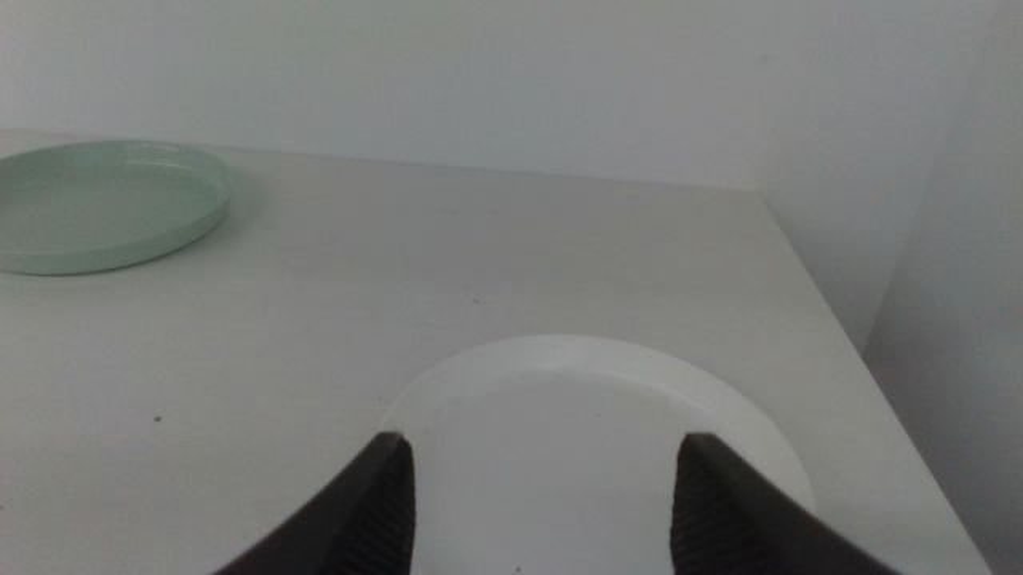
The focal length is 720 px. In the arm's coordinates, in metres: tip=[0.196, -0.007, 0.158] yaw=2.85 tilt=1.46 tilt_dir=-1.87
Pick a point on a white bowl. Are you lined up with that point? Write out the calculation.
White bowl: at (600, 432)
Where the gripper would land if lowered straight down: below the picture
Offset right in the picture ~ 0.043 m
Offset up in the picture ~ 0.192 m
Picture right, in the arm's axes = (cos(yaw), sin(yaw)) = (cos(2.85), sin(2.85)) = (-0.958, 0.287)
Picture up, in the arm's axes = (-sin(yaw), cos(yaw)) = (-0.287, -0.958)
Move = offset right * picture right + offset up * picture up = 0.043 * (-0.958, 0.287) + 0.192 * (-0.287, -0.958) = (-0.096, -0.172) m
New position = tip + move = (0.196, -0.007) + (-0.096, -0.172) = (0.100, -0.179) m
Distance to move = sqrt((-0.096)**2 + (-0.172)**2) = 0.197 m
Lined up (within 0.02 m)? 0.197 >= 0.02, so no
